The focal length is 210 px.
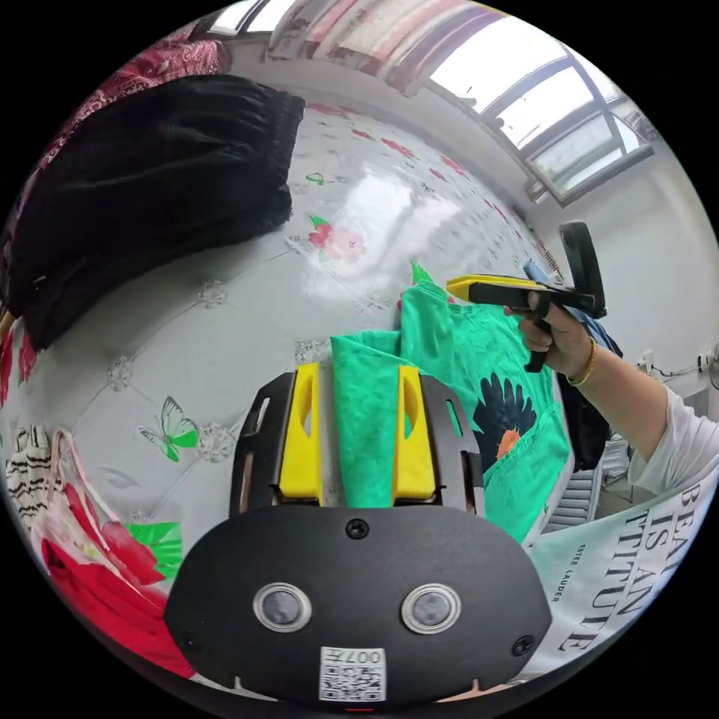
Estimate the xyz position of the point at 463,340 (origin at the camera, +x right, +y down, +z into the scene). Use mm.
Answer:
(137, -33, 260)

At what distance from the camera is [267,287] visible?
0.169 meters

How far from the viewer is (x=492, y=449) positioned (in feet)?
0.775

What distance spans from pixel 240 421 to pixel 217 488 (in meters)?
0.053

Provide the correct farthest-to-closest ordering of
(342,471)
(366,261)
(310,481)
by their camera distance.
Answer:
(366,261), (342,471), (310,481)

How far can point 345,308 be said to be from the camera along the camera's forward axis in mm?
199

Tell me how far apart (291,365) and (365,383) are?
0.062 metres

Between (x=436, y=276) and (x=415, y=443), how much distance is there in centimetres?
27.7

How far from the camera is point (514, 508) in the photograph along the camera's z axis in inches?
9.01

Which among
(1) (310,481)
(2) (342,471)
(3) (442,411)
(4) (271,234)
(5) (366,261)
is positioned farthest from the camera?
(5) (366,261)

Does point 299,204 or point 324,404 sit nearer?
point 324,404

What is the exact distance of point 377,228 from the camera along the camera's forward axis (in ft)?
0.853

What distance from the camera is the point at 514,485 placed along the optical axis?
0.237 m

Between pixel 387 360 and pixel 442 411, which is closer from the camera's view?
pixel 442 411

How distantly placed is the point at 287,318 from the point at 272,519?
15.4cm

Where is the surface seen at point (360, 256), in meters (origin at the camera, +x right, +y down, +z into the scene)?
(-0.001, -0.128, 0.229)

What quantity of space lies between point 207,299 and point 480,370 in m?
0.320

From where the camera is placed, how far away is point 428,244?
303 millimetres

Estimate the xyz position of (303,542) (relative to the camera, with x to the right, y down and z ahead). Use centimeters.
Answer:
(-1.5, 4.6, 4.2)

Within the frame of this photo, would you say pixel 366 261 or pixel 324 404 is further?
pixel 366 261

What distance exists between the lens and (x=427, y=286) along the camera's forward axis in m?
0.238

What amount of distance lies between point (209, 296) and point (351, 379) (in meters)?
0.139

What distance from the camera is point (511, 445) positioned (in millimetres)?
257
